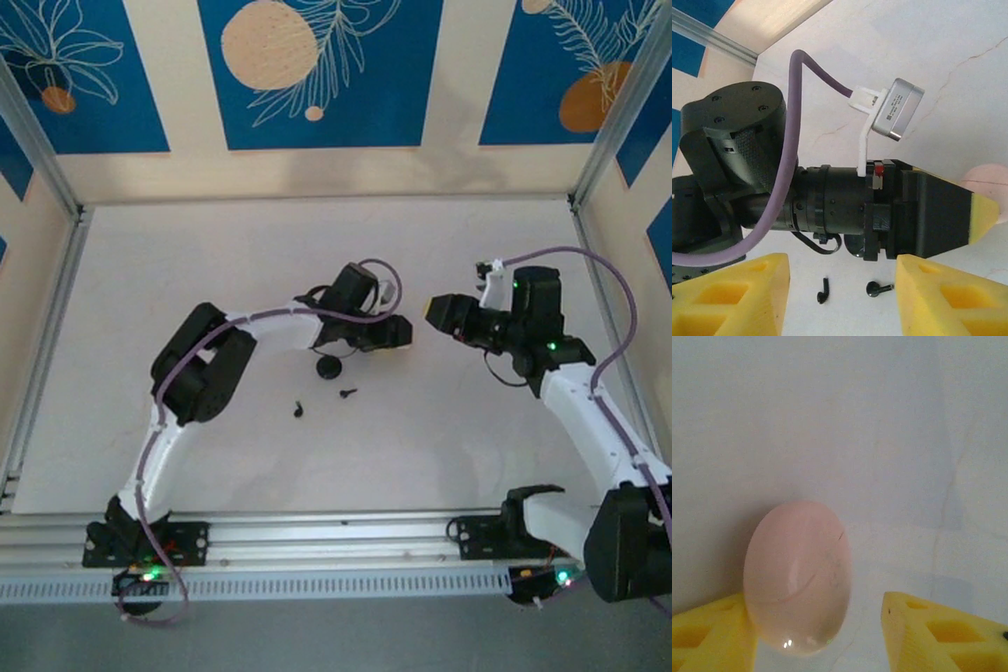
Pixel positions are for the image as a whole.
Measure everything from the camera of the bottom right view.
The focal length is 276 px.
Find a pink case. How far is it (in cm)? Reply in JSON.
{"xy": [798, 575], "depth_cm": 7.5}
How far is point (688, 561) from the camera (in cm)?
8.1
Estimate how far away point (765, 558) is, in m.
0.07
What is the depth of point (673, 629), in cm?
6.7
